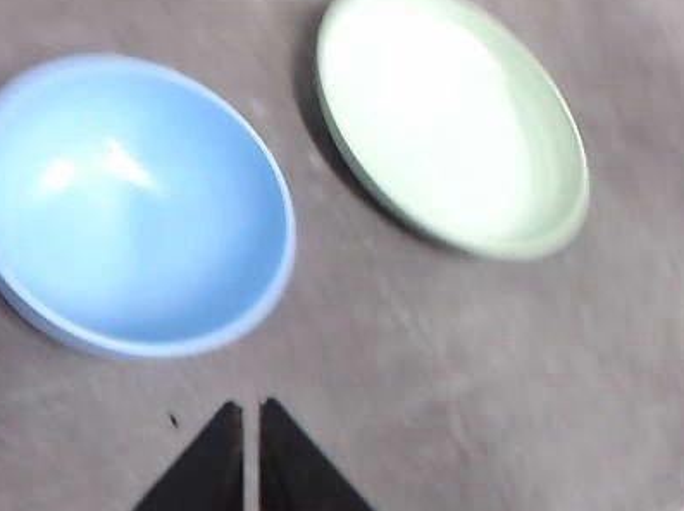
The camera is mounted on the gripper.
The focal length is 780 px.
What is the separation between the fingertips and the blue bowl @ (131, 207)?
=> 25.3 cm.
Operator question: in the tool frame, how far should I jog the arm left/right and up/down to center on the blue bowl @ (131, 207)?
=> Left: 5.7 cm, down: 4.4 cm.
